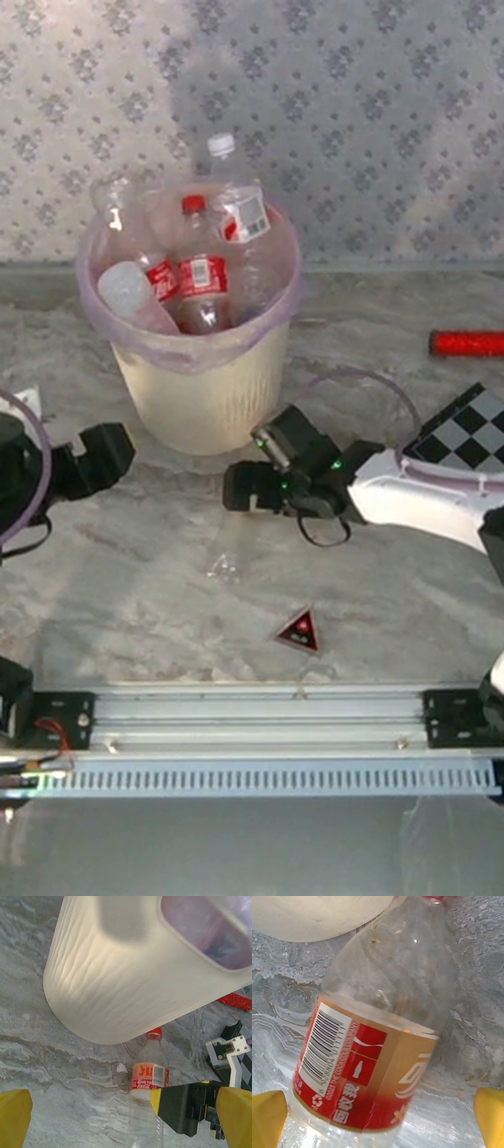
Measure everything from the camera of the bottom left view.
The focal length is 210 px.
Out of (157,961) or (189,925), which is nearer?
(189,925)

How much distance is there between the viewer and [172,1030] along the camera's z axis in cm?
47.8

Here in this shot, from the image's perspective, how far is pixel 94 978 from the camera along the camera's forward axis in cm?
22.4

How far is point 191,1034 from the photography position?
20.09 inches

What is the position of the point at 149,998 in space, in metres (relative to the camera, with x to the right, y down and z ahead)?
(0.024, -0.024, 0.219)

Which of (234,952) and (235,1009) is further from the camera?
(235,1009)

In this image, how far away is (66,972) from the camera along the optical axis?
25.4 centimetres

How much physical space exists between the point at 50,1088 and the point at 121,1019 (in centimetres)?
14.2

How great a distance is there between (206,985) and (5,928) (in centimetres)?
35.3

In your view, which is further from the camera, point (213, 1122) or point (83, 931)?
point (213, 1122)

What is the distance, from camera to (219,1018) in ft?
2.01

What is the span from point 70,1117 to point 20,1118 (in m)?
0.23

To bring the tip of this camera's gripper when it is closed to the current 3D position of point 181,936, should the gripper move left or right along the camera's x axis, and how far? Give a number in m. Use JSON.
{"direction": "right", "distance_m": 0.040}

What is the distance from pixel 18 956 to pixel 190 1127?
36.5 centimetres

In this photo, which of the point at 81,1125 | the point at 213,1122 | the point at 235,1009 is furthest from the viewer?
the point at 235,1009

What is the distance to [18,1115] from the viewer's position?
8.2 centimetres

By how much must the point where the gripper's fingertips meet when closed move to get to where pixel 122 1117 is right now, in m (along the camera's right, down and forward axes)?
(-0.003, 0.119, 0.237)

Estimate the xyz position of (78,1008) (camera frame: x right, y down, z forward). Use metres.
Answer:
(-0.066, -0.018, 0.282)

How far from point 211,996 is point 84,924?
0.465ft

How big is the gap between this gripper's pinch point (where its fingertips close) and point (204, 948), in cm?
11.8

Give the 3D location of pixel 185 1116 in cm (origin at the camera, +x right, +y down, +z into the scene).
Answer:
(7.1, 11.3, 24.7)

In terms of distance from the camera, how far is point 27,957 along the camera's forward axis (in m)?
0.35

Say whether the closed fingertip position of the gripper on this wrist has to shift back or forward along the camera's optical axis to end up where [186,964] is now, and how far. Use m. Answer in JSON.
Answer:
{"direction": "forward", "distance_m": 0.072}

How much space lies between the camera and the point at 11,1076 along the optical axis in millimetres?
268

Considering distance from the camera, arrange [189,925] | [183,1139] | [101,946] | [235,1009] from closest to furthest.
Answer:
[189,925] < [101,946] < [183,1139] < [235,1009]

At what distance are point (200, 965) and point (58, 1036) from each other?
243 mm

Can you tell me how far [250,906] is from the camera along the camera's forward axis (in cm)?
11.5
